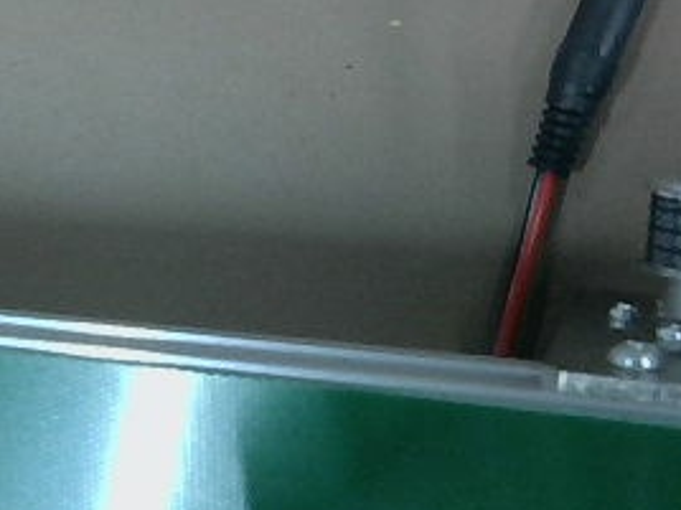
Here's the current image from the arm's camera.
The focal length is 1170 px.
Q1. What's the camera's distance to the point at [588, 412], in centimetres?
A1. approx. 15.6 cm

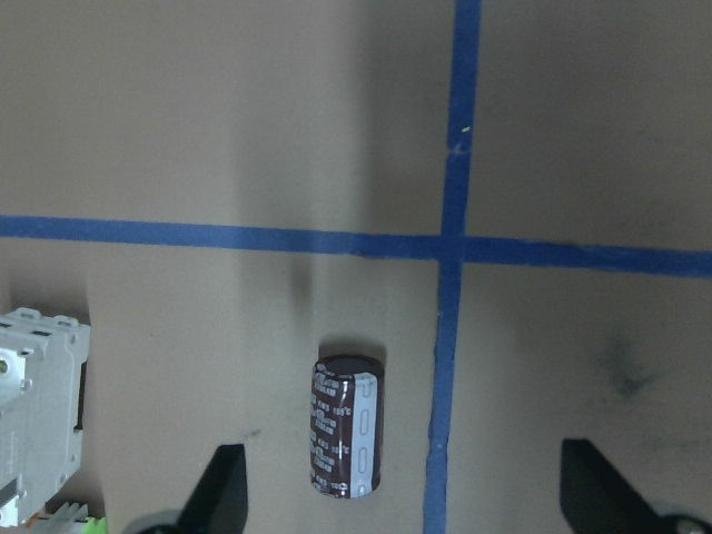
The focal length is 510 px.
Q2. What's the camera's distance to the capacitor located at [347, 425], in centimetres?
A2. approx. 19.8 cm

